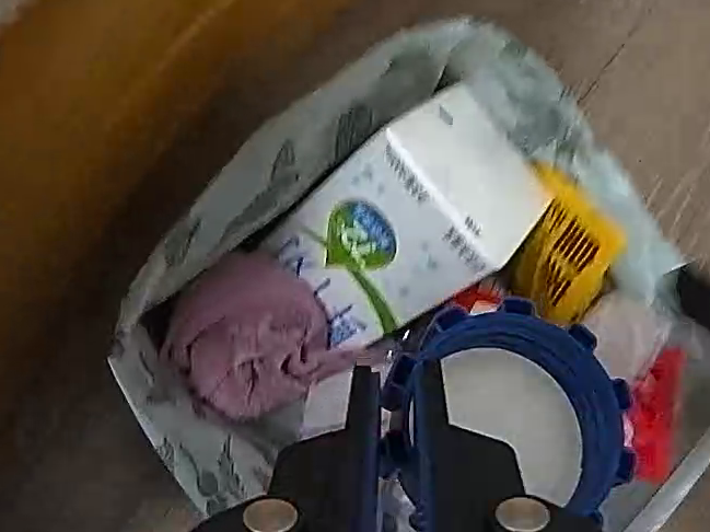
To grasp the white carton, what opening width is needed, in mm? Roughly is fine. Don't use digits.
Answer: seventy-eight millimetres
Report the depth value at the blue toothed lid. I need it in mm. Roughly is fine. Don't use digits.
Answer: one hundred forty millimetres
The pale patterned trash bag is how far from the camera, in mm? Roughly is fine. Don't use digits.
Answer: two hundred fifty-nine millimetres
